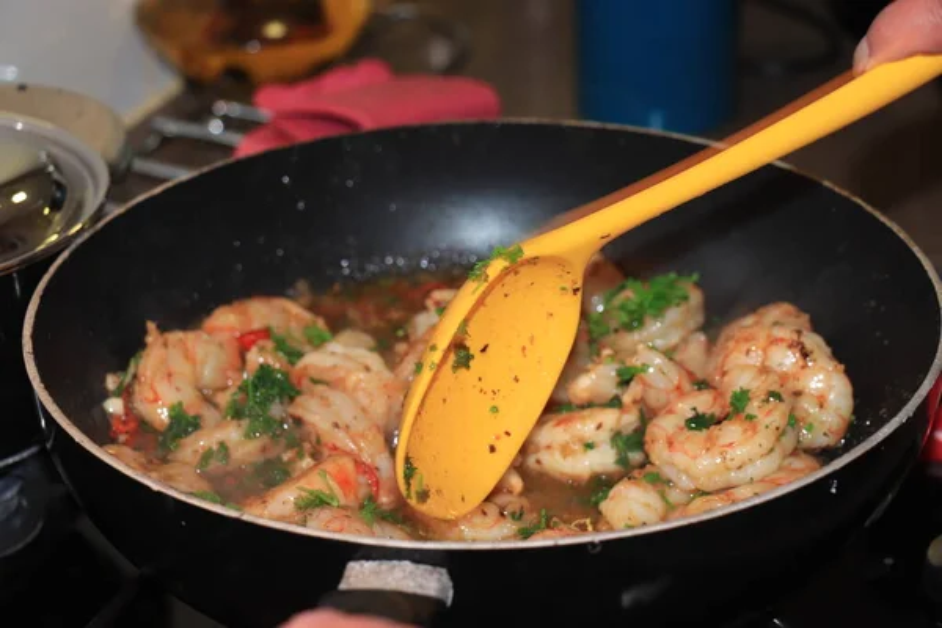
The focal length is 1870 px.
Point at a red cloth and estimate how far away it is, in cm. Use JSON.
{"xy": [363, 104], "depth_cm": 74.5}
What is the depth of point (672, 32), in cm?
80.8
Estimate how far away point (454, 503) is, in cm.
58.9
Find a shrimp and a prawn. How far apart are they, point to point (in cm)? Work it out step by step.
Shrimp: pixel (751, 489), depth ~ 56.6 cm
Prawn: pixel (727, 437), depth ~ 58.7 cm
Offset in the image plane ~ 1.5 cm
Depth offset = 58.7 - 56.6 = 2.1 cm
Total distance = sqrt(offset in the image plane**2 + depth offset**2) = sqrt(1.5**2 + 2.1**2) = 2.6 cm
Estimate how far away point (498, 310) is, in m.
0.60
